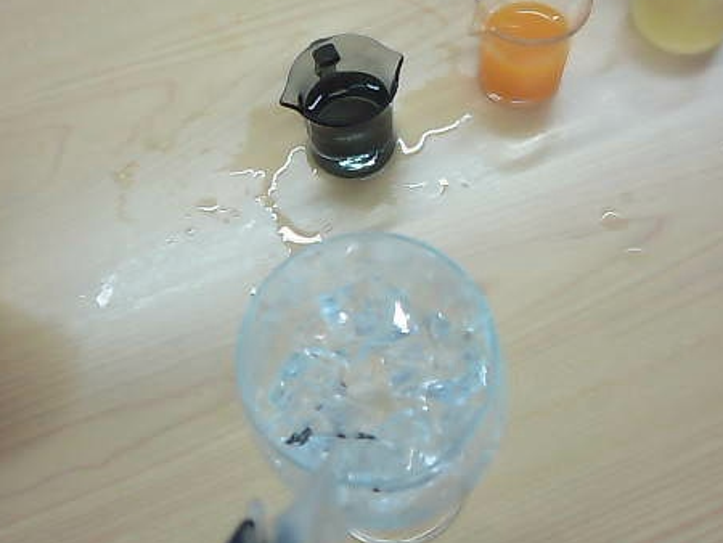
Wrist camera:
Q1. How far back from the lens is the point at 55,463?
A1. roughly 0.373m

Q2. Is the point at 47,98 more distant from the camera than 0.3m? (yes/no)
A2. yes

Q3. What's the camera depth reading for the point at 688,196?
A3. roughly 0.405m

